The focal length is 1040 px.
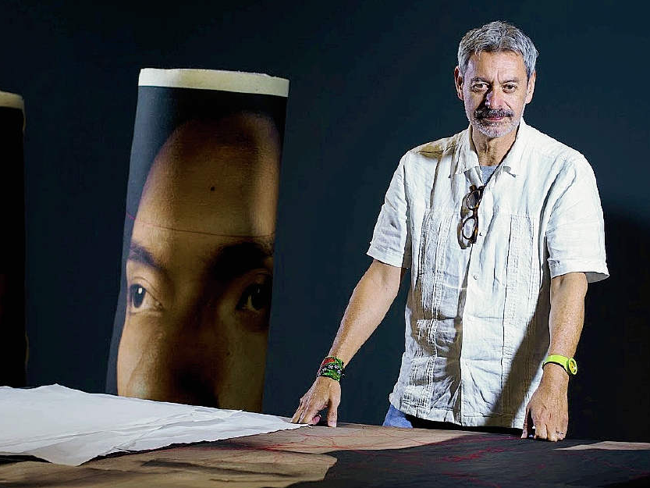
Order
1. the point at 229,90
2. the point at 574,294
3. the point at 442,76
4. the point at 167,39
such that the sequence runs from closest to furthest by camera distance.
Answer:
1. the point at 574,294
2. the point at 229,90
3. the point at 442,76
4. the point at 167,39

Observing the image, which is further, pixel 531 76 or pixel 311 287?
pixel 311 287

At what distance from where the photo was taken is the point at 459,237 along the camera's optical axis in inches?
89.5

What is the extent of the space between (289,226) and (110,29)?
3.83 feet

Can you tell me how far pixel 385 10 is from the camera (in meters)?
3.49

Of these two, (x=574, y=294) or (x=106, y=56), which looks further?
(x=106, y=56)

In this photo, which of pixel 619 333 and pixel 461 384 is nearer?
pixel 461 384

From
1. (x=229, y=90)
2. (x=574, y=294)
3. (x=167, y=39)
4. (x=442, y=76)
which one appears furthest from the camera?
(x=167, y=39)

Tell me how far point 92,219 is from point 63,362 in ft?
1.95

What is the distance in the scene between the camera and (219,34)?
387 cm

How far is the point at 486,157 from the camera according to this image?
230 centimetres

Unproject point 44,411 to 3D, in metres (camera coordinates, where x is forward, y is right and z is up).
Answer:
(1.94, -0.52, -0.31)

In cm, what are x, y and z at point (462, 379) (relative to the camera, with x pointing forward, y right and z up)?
(220, 29, -28)

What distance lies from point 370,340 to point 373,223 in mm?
392

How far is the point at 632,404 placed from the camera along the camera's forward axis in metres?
3.08

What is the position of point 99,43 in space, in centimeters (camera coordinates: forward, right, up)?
(416, -90, 80)

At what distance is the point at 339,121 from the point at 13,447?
2194 mm

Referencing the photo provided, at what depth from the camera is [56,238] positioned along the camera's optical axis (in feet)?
13.8

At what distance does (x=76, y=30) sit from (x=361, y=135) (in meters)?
1.40

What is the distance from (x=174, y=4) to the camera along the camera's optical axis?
3986 mm

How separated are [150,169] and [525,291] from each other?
1.15 metres

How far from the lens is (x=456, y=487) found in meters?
1.36

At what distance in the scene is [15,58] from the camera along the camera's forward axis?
172 inches
